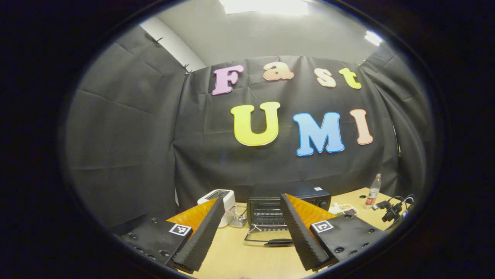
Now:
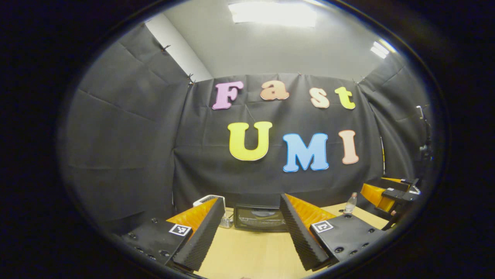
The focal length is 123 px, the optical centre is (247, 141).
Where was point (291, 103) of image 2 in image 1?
[297, 83]
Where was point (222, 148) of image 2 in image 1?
[226, 135]
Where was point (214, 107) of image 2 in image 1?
[214, 92]
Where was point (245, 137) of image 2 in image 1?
[251, 120]
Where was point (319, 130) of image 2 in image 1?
[330, 109]
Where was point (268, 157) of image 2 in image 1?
[279, 141]
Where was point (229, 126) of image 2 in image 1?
[233, 110]
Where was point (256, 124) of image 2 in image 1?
[262, 106]
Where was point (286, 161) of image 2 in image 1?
[299, 143]
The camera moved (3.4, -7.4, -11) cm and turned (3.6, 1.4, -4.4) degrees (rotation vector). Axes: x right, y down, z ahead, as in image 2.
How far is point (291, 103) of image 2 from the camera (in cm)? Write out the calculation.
Same point in image 1: (297, 83)
Lens distortion: too large to triangulate
Depth by eye ~ 101.4 cm
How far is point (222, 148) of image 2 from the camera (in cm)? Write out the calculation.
Same point in image 1: (226, 135)
Lens distortion: small
With the camera's turn undone = (226, 135) rotated by (-3.6, -1.4, 4.4) degrees = (223, 141)
Parallax in y = 141 - 148 = -7 px, too small to triangulate
Depth by eye ~ 97.9 cm
